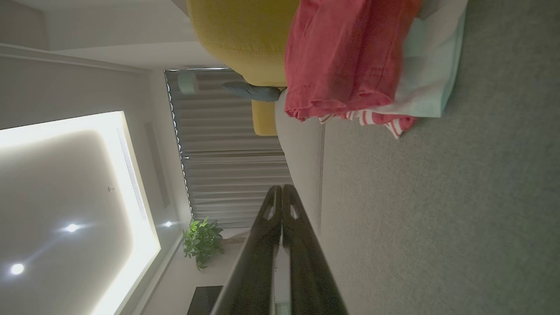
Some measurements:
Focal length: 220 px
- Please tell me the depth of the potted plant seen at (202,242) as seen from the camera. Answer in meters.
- 3.48 meters
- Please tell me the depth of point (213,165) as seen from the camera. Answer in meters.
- 3.96 meters
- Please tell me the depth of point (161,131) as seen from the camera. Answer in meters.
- 3.68 meters
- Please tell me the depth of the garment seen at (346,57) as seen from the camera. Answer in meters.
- 0.14 meters
